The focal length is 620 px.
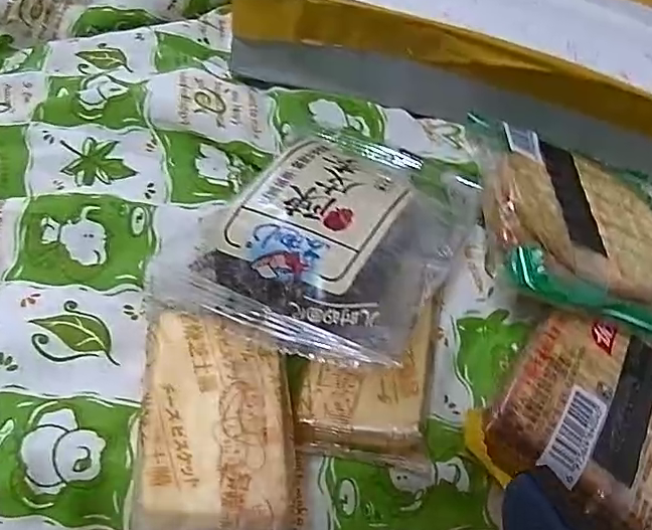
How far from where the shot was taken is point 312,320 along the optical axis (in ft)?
0.519

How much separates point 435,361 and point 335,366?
0.108ft

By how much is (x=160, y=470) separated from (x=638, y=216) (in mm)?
183

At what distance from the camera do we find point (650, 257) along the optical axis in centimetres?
18.9

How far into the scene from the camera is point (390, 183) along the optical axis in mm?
193

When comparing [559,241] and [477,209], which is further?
[477,209]

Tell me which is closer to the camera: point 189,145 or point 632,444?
point 632,444

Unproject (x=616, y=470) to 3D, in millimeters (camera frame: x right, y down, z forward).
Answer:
(79, 53, 145)

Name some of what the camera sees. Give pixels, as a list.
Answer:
- pale clear-wrapped biscuit pack (213, 451)

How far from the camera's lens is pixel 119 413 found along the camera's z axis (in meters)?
0.149

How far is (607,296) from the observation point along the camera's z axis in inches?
6.71

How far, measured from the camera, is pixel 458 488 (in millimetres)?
154

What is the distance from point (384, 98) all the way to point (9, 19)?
0.175m

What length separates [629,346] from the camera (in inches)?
7.01

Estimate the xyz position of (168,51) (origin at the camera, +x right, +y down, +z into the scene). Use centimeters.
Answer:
(-6.7, -9.4, 25.3)

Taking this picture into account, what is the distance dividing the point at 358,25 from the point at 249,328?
4.82 inches

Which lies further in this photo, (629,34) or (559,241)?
(629,34)

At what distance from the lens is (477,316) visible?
0.198 m
